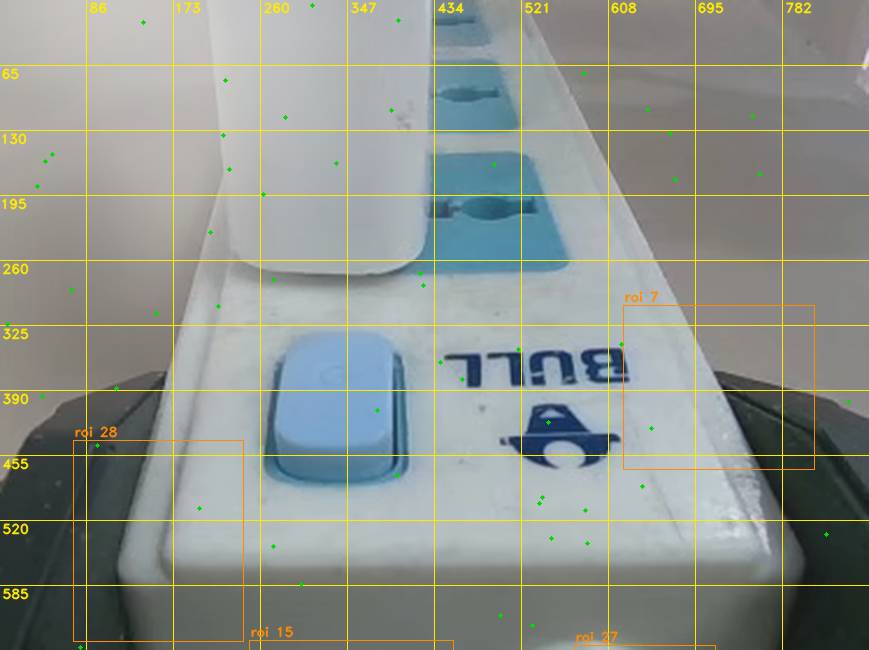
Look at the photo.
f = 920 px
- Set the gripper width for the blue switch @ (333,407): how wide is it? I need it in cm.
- The blue switch @ (333,407): about 1.2 centimeters.
